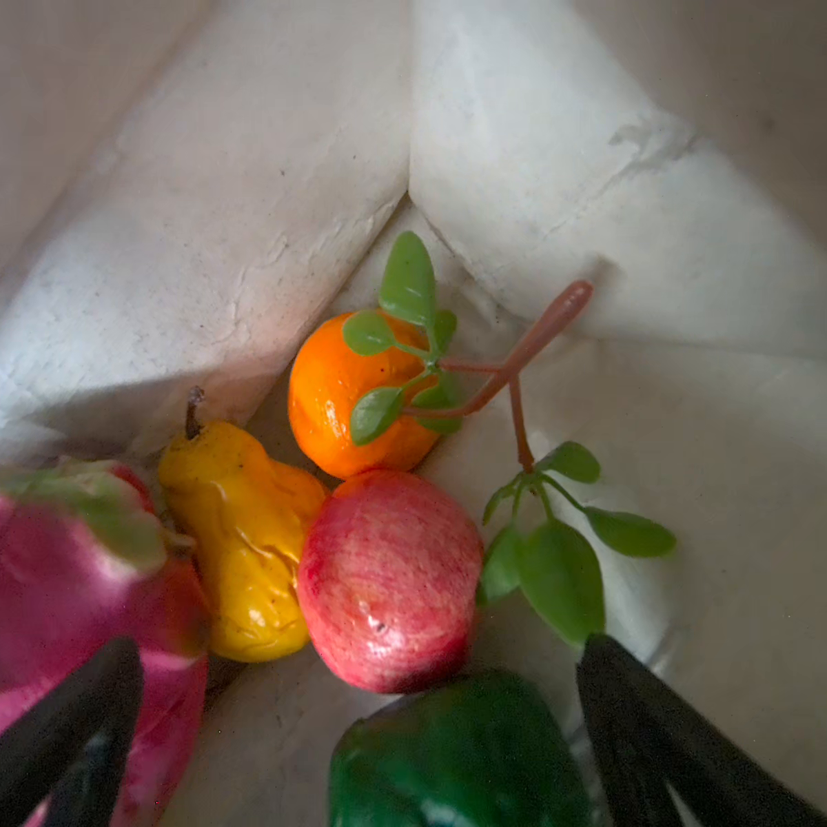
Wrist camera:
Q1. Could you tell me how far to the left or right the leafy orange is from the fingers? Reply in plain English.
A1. 0.006m left, approximately.

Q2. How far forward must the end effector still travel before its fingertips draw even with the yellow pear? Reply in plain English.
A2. It's 0.054m.

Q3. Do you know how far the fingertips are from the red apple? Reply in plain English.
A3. My estimate: 0.032m.

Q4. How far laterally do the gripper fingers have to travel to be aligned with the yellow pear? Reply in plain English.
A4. It's 0.034m left.

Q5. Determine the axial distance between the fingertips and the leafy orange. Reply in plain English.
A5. Estimated 0.082m.

